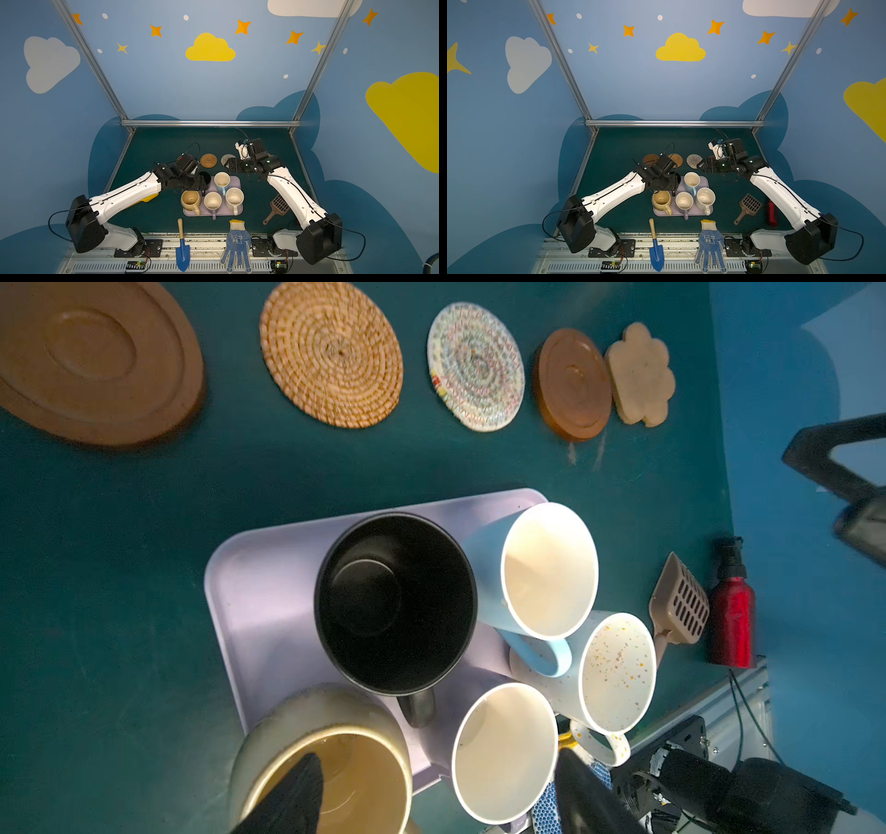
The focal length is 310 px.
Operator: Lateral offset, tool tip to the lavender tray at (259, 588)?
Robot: 12.4 centimeters to the left
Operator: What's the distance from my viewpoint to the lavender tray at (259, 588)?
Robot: 22.0 centimeters
